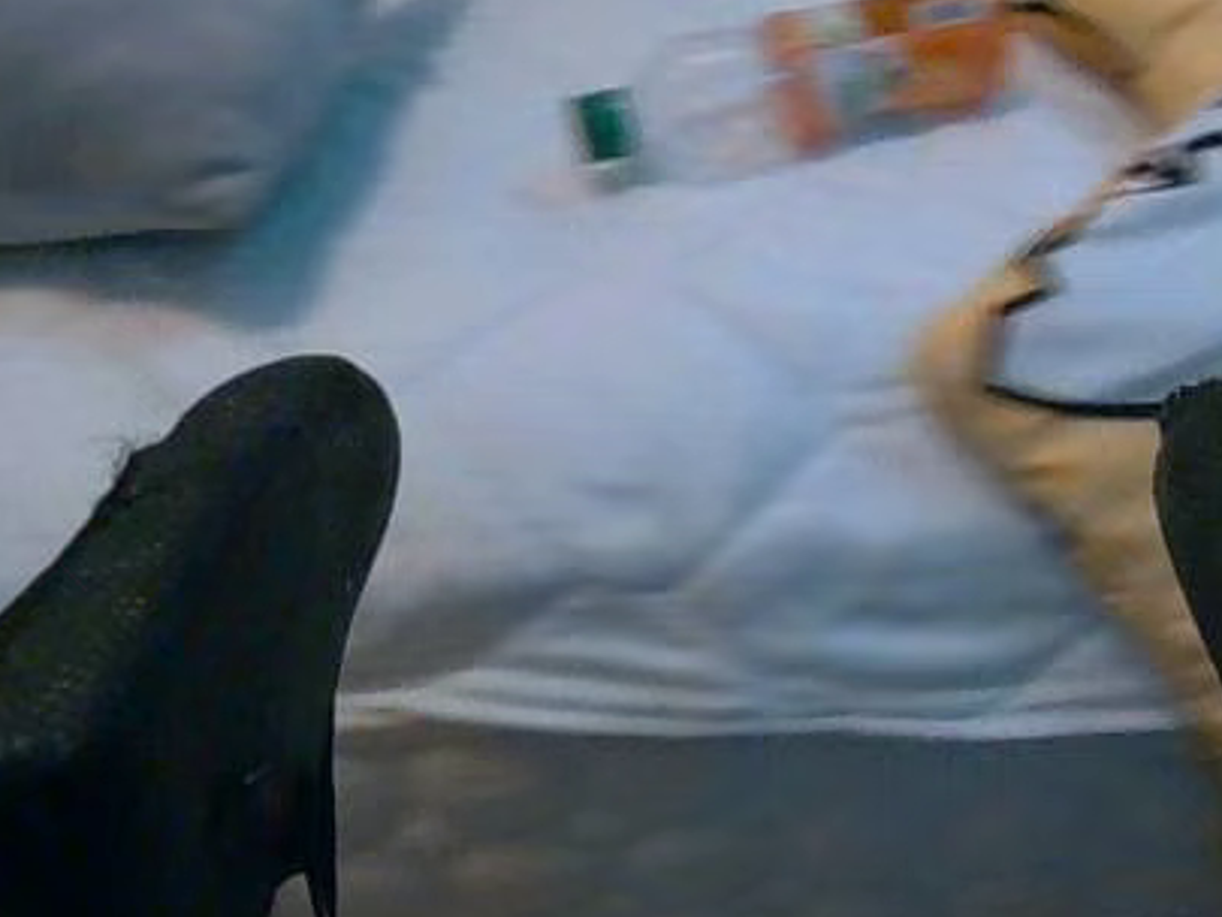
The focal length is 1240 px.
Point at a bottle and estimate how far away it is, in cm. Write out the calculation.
Location: (819, 82)
Opposite edges: (576, 143), (1008, 28)
Size in the image = √((1008 - 576)² + (143 - 28)²) = 447 px
Real size ≈ 17.3 cm
Distance = focal length · real size / size in the image = 1240 · 17.3 / 447 = 48.0 cm
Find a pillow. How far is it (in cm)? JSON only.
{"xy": [13, 37], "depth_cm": 42.6}
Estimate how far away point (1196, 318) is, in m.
0.371
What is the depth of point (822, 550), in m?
0.399
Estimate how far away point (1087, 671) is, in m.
0.401
